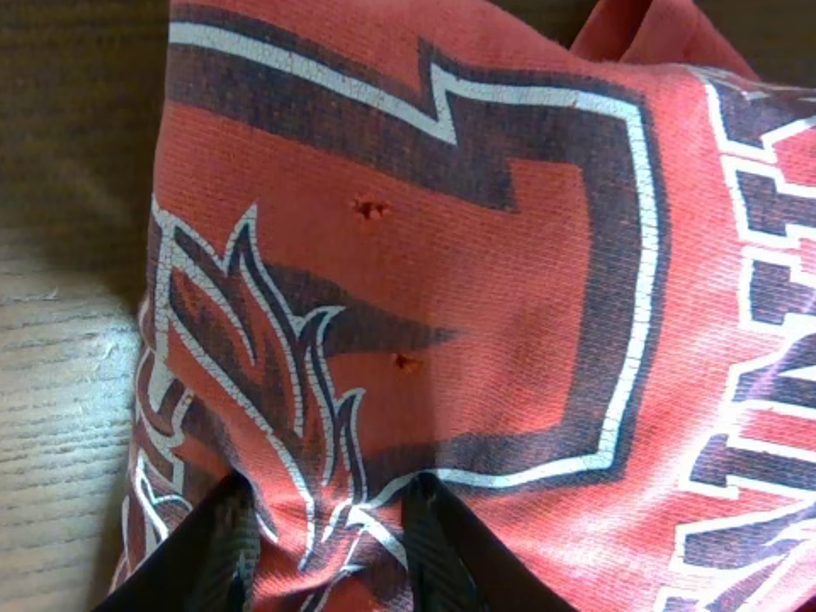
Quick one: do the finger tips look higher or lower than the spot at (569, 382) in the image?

lower

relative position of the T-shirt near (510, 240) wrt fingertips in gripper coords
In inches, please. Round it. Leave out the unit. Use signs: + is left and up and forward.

[-1, +2, +0]

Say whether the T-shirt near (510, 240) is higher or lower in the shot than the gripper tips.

higher

